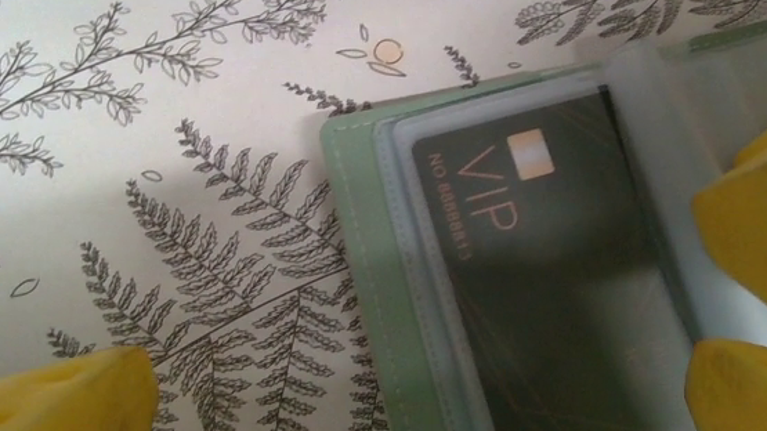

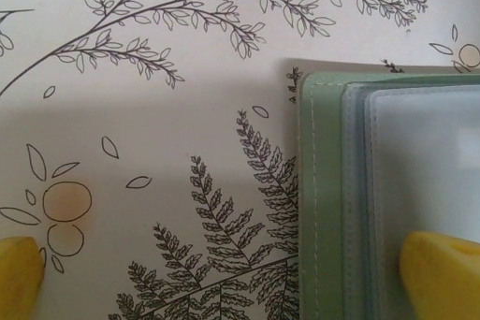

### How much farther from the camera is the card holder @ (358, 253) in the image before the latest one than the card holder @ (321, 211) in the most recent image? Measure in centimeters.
2.7 cm

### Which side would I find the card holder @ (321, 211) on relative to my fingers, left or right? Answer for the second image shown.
Right

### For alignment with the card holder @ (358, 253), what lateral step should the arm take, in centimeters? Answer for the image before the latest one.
1.4 cm to the left

